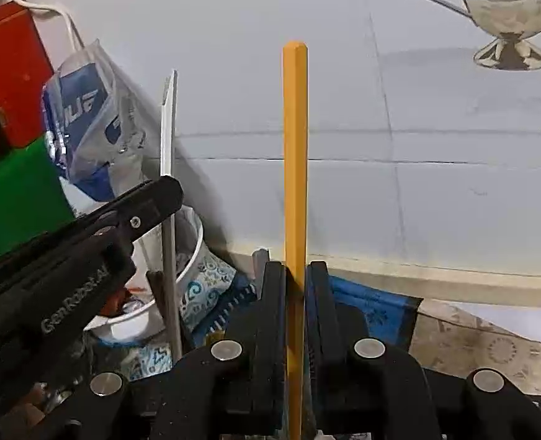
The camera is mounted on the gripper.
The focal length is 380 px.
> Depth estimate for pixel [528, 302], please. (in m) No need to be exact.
About 0.31m
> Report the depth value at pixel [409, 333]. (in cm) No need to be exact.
About 37cm
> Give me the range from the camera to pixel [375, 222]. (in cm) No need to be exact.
About 36cm
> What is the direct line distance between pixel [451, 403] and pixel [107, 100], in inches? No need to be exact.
About 14in
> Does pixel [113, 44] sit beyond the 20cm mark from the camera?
Yes
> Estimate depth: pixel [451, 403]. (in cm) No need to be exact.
About 7cm
